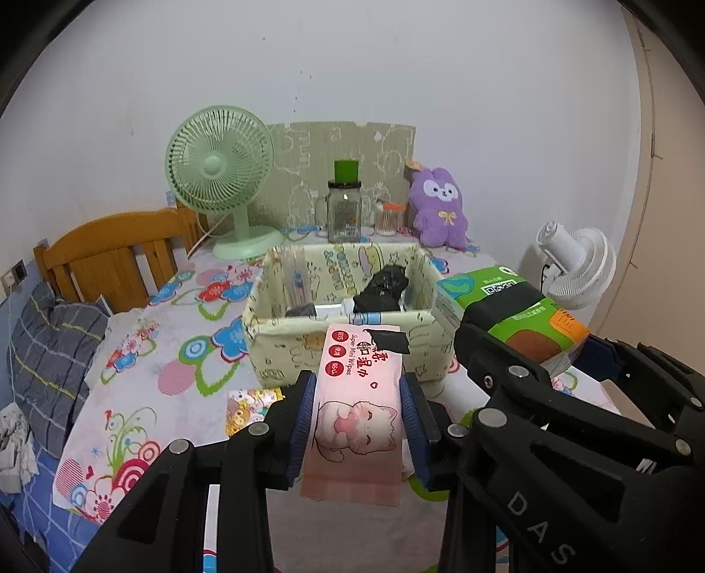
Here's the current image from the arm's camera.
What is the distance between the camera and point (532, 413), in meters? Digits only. 0.061
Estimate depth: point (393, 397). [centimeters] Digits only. 11.2
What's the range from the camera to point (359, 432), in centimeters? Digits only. 10.2
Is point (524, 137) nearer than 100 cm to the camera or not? Yes
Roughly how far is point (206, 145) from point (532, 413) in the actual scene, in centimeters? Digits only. 52.4
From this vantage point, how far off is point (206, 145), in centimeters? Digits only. 35.3
